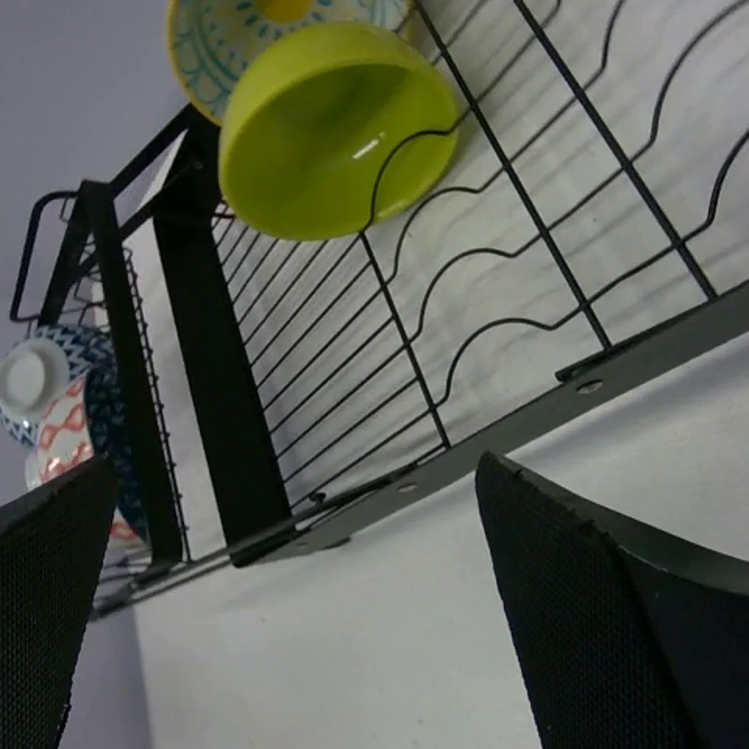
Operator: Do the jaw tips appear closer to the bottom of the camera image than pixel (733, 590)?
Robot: no
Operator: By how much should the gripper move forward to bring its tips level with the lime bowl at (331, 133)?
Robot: around 20.3 cm
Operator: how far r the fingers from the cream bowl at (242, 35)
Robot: around 28.3 cm
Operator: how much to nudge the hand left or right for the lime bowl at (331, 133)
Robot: right: 1.5 cm
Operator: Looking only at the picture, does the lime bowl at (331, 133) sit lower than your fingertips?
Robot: no
